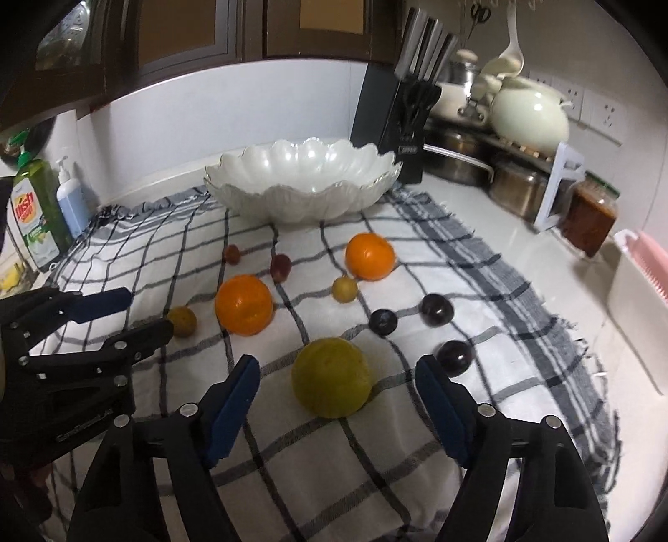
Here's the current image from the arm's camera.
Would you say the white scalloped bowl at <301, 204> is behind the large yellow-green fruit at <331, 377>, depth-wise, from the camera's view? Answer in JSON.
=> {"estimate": true}
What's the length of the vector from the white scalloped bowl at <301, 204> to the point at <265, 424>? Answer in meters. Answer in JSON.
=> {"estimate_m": 0.20}
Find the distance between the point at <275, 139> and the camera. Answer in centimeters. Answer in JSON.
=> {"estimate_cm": 45}
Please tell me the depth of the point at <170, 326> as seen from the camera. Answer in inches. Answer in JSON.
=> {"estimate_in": 6}
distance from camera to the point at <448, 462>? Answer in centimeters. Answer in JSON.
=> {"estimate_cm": 12}
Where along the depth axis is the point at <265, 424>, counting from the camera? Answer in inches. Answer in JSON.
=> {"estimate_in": 5}
